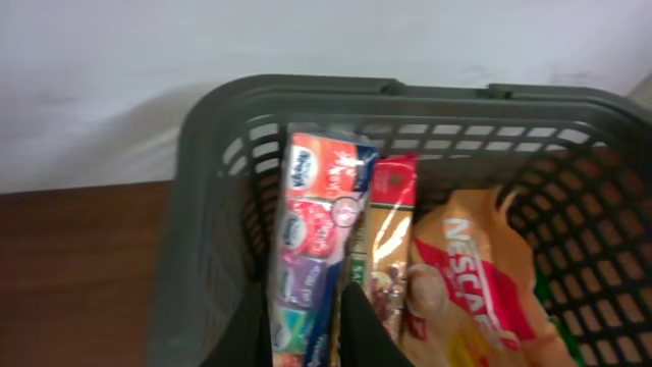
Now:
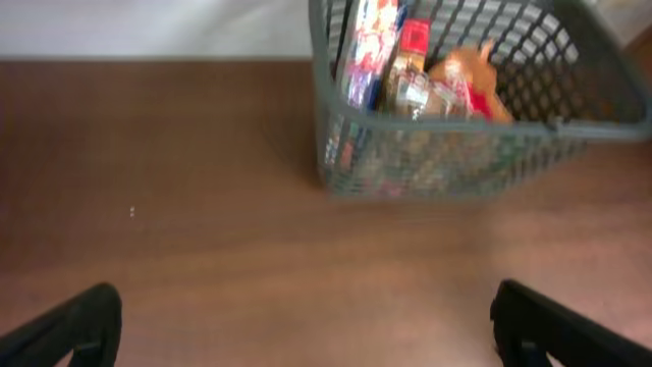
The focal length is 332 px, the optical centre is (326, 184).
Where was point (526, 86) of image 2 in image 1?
[569, 238]
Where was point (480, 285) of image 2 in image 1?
out of view
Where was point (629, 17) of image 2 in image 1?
out of view
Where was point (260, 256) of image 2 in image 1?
out of view
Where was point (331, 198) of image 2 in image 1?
out of view
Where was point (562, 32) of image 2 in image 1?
[628, 171]
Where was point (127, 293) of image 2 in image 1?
out of view
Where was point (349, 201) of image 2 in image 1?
out of view
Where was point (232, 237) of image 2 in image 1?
out of view
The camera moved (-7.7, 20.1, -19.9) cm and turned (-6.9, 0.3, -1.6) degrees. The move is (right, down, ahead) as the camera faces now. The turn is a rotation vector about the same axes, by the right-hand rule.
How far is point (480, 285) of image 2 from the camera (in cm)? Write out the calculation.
Match in image 1: out of view, so can't triangulate
Depth by eye ~ 56.3 cm
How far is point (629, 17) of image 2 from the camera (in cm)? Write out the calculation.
Match in image 1: out of view, so can't triangulate
Depth by eye ~ 77.1 cm
